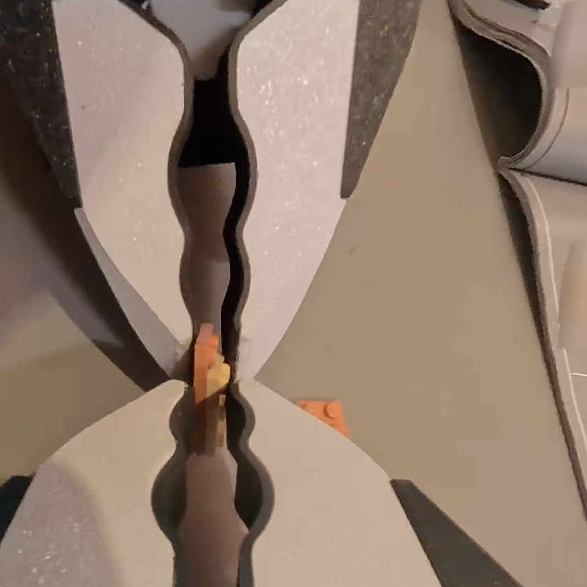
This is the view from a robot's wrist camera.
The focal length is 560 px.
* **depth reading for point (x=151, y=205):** 13.6 cm
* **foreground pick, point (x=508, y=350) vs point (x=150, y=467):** Point (x=150, y=467)
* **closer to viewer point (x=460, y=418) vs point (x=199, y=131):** Point (x=199, y=131)
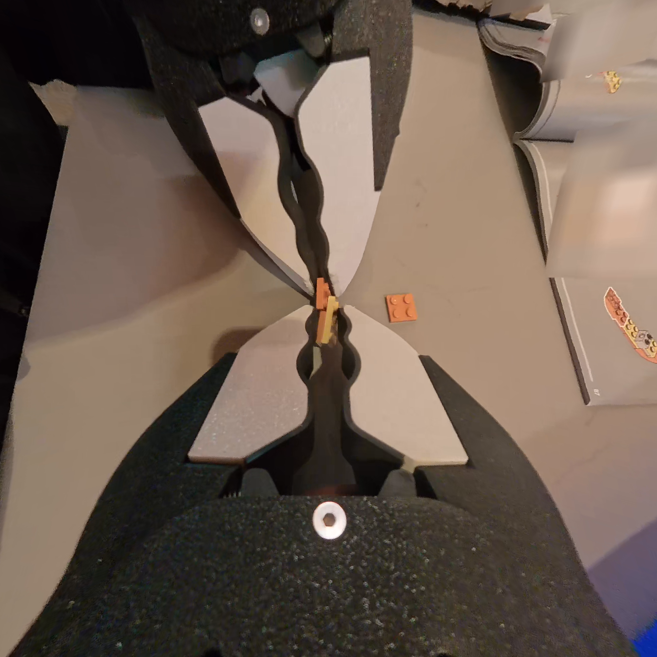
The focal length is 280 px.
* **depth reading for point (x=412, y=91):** 21.7 cm
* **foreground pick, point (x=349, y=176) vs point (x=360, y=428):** Point (x=360, y=428)
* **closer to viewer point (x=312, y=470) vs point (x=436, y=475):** Point (x=436, y=475)
